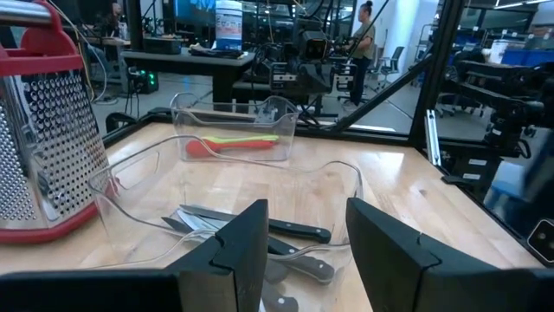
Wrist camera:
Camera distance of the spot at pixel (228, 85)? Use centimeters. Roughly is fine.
106 cm
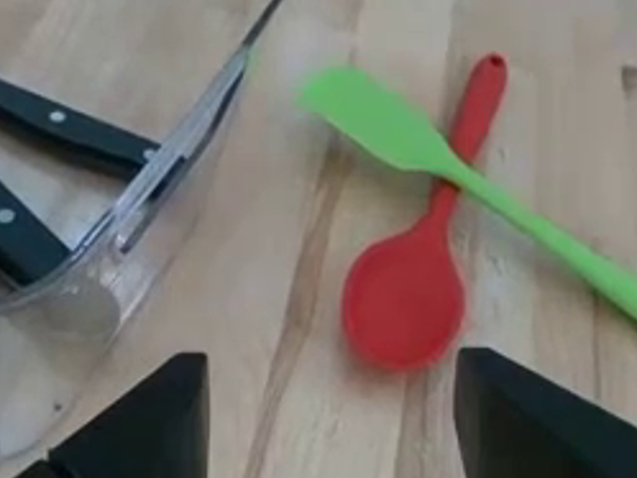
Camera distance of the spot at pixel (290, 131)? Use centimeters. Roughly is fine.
35 cm
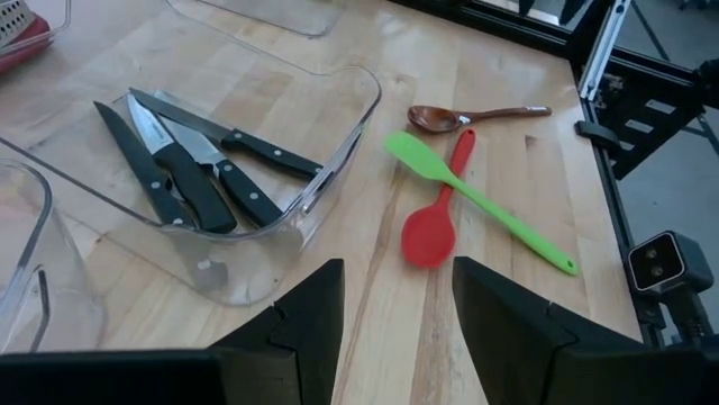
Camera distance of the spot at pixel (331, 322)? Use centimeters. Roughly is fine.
8 cm
